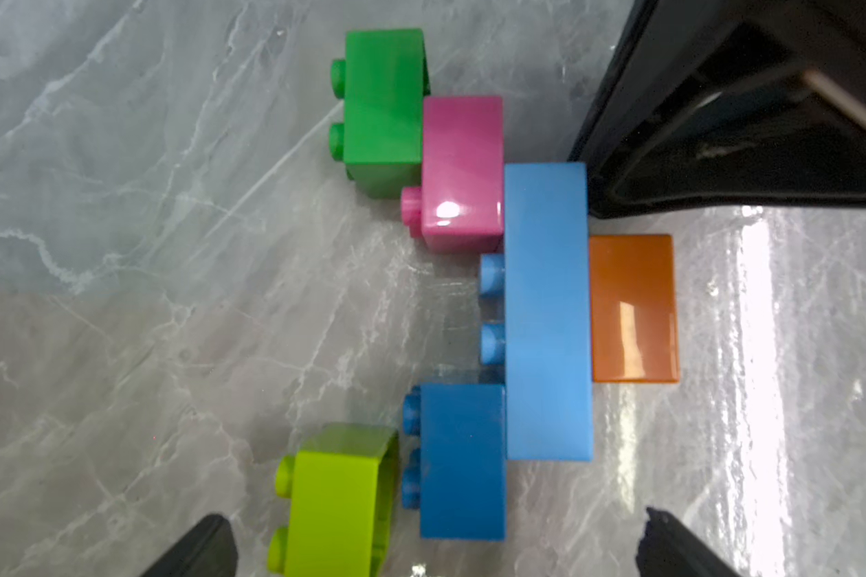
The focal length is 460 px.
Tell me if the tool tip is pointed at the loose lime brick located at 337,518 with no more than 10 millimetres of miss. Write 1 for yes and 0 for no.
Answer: 0
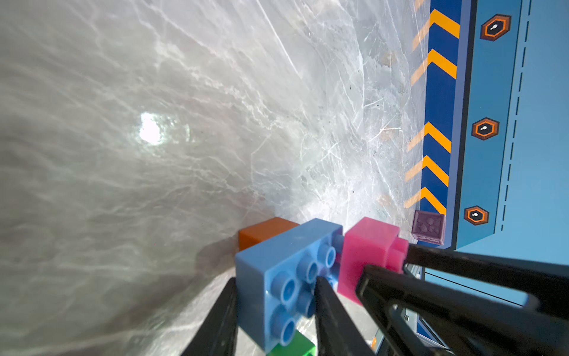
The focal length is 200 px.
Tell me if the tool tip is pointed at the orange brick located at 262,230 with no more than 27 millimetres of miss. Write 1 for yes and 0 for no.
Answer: 1
